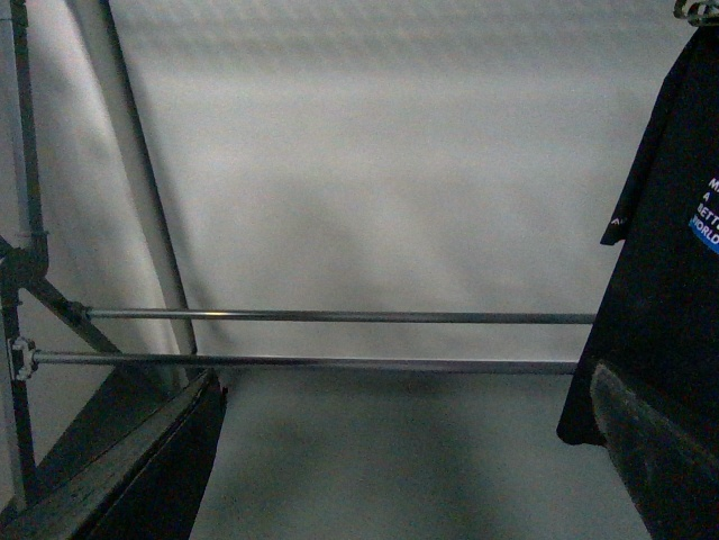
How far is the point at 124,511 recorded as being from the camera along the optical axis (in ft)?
0.216

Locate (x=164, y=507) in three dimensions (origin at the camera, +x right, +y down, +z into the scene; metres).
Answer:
(-0.033, 0.040, 0.076)

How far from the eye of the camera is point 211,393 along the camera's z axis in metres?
0.091

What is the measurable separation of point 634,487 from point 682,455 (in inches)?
0.60

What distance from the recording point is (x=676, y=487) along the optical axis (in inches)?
2.95

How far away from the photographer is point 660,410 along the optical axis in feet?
0.257

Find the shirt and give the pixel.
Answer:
[663,224]

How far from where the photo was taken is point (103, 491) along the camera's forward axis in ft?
0.211

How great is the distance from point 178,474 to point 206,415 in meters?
0.012

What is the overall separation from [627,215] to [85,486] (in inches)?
30.32

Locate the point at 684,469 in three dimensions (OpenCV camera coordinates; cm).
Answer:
(5.4, 3.2, 7.3)

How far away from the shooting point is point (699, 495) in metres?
0.071

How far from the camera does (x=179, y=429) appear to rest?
8.0 cm

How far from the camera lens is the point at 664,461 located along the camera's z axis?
3.05 inches

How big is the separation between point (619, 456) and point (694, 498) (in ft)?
0.058
